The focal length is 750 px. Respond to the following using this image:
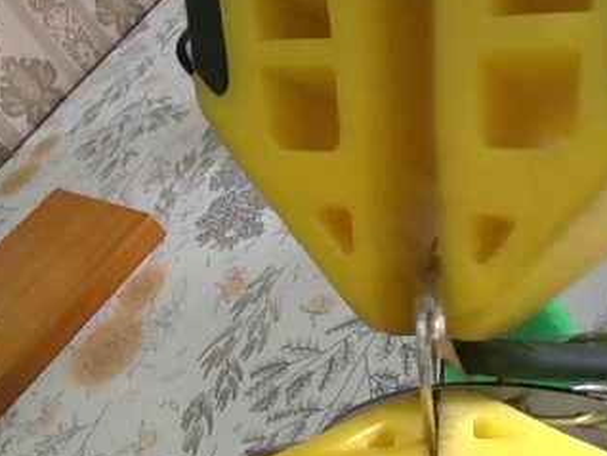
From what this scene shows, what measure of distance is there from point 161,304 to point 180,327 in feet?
0.089

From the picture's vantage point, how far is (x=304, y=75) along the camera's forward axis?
0.286 ft

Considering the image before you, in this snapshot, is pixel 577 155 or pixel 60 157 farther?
pixel 60 157

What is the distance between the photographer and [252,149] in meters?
0.092

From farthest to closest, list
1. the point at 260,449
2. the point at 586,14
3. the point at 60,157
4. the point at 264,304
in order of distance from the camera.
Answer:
the point at 60,157, the point at 264,304, the point at 260,449, the point at 586,14

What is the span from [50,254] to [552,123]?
459 millimetres

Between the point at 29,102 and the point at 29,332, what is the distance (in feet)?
1.100

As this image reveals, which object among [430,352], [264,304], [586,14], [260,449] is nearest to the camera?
[586,14]

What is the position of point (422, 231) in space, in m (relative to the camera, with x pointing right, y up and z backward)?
(0.014, 0.000, -0.090)

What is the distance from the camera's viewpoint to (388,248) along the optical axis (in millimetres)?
85

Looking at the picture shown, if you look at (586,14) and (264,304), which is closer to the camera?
(586,14)

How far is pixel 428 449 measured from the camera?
77mm

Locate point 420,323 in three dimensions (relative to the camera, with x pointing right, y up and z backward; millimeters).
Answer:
(14, -11, -86)

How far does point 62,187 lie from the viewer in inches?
23.62

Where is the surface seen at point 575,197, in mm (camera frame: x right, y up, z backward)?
(27, 3, -70)

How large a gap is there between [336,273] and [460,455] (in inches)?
1.00

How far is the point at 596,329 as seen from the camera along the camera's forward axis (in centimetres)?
29.1

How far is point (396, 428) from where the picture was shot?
83 millimetres

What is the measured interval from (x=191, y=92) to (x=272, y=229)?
0.222m

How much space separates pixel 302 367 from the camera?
35.6 centimetres

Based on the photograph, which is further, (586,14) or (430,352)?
(430,352)

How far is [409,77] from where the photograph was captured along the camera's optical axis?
8.6 cm

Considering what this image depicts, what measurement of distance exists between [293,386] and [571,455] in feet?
0.931
